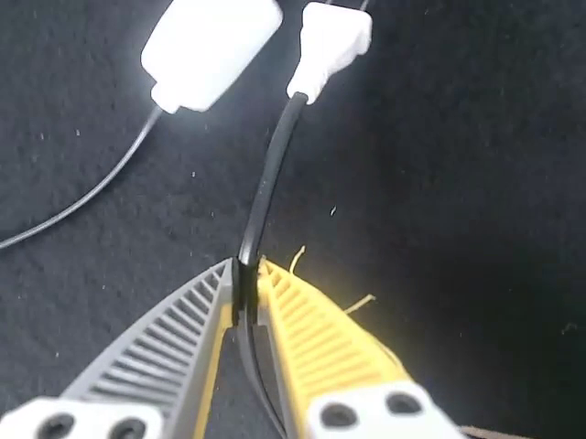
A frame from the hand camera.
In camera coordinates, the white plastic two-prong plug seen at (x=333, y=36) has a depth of 137 millimetres.
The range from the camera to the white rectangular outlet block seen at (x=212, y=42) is 156 millimetres.
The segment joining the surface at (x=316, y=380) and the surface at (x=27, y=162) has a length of 182 millimetres.
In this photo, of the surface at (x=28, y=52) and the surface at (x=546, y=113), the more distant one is the surface at (x=28, y=52).
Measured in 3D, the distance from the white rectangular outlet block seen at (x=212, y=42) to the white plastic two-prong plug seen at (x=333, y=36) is 47 millimetres.
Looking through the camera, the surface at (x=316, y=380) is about 84 millimetres away.
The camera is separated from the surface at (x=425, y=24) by 158 millimetres.
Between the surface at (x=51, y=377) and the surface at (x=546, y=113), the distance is 237 millimetres.
